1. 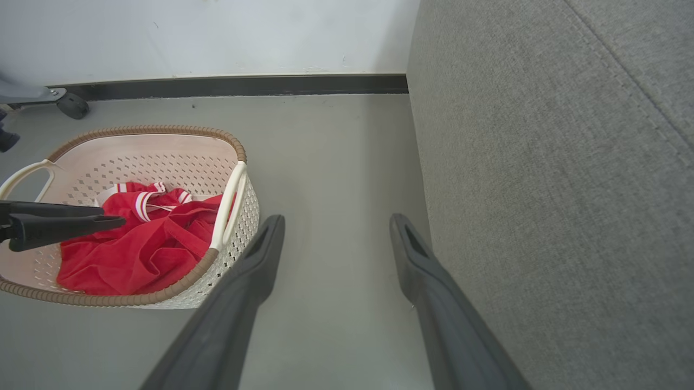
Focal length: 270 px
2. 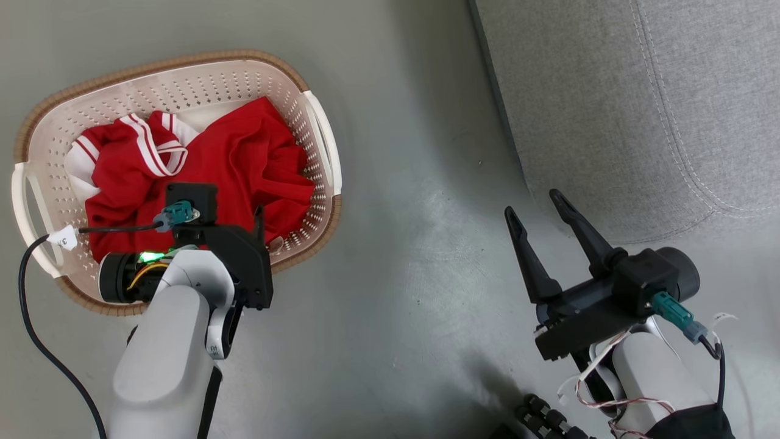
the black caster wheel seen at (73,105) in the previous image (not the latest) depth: 22.6 inches
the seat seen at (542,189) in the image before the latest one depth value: 5.3 inches
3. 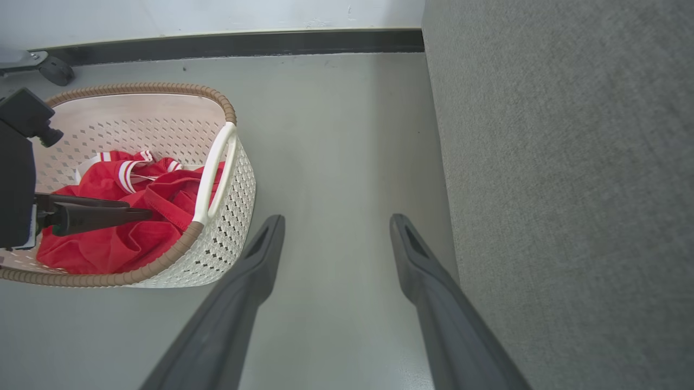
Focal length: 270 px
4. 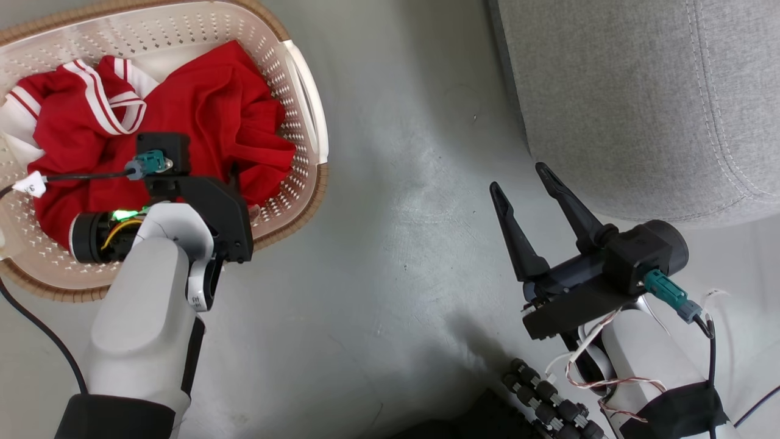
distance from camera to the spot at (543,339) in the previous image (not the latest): 5.0 inches
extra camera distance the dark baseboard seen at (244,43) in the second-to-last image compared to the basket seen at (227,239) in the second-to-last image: 8.9 inches
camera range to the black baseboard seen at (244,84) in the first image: 22.8 inches
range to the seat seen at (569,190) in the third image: 4.6 inches
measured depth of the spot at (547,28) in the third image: 5.2 inches
